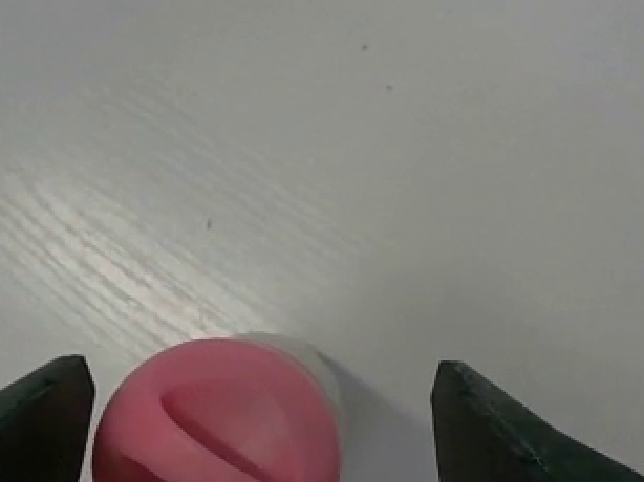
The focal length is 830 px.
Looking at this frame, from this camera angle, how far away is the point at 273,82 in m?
0.267

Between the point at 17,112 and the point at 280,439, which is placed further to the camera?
the point at 17,112

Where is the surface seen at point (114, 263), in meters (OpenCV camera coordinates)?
(-0.066, 0.007, 0.257)

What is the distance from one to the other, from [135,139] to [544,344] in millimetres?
144

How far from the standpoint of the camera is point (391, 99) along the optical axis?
0.875 ft

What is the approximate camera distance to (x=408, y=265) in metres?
0.258

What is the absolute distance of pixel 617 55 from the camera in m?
0.270

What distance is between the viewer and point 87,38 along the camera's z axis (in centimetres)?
26.9

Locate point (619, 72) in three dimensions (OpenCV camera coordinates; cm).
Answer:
(9.5, -5.4, 26.9)

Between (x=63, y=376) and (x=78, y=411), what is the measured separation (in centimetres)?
1.1

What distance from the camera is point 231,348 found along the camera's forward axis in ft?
0.452

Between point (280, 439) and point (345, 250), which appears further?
point (345, 250)

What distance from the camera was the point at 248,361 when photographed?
0.135 meters

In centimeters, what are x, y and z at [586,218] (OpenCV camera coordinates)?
(8.2, -0.7, 26.1)

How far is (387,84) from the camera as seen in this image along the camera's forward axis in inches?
10.52

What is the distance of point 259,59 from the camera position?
268mm

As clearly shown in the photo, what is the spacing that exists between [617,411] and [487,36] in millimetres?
125

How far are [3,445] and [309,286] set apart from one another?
0.520 ft

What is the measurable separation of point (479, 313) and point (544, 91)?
0.245 feet

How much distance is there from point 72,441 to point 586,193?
0.607 feet
